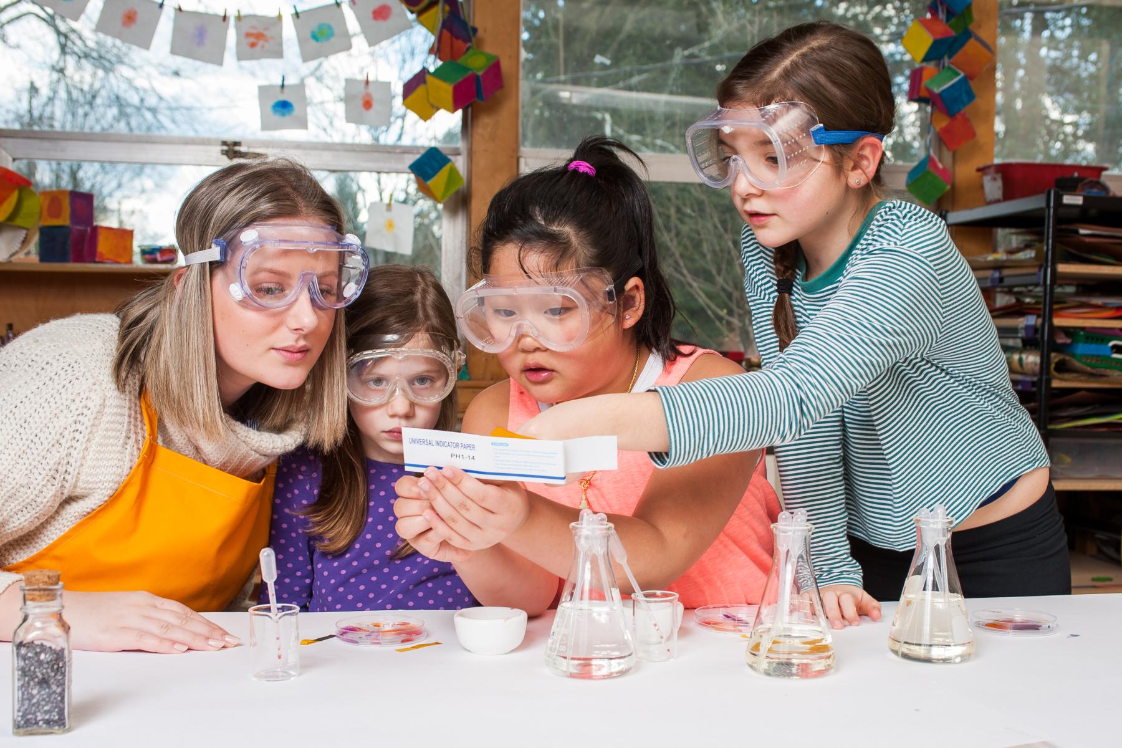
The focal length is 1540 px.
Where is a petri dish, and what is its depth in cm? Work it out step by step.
Location: (381, 630)
Edge pixels: (336, 629), (427, 632)
Span in pixels = √((427 − 336)² + (632 − 629)²) = 91 px
True span ≈ 9.3 cm
Distance from the camera = focal length × true span / span in pixels = 1540 × 9.3 / 91 = 157.4 cm
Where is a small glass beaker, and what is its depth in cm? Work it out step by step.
Location: (274, 642)
Edge pixels: (275, 680), (277, 604)
Span in pixels = √((277 − 275)² + (680 − 604)²) = 76 px
True span ≈ 6.9 cm
Distance from the camera = focal length × true span / span in pixels = 1540 × 6.9 / 76 = 139.8 cm
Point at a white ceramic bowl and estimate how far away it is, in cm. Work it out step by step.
Location: (490, 629)
Edge pixels: (455, 629), (525, 629)
Span in pixels = 525 − 455 = 70 px
True span ≈ 6.6 cm
Distance from the camera = focal length × true span / span in pixels = 1540 × 6.6 / 70 = 145.2 cm
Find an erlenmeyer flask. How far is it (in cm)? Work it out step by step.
Location: (791, 608)
Edge pixels: (789, 675), (796, 512)
Span in pixels = √((796 − 789)² + (675 − 512)²) = 163 px
True span ≈ 15.1 cm
Distance from the camera = focal length × true span / span in pixels = 1540 × 15.1 / 163 = 142.7 cm
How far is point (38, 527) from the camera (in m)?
1.707
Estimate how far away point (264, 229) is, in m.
1.777
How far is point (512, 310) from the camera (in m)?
1.714
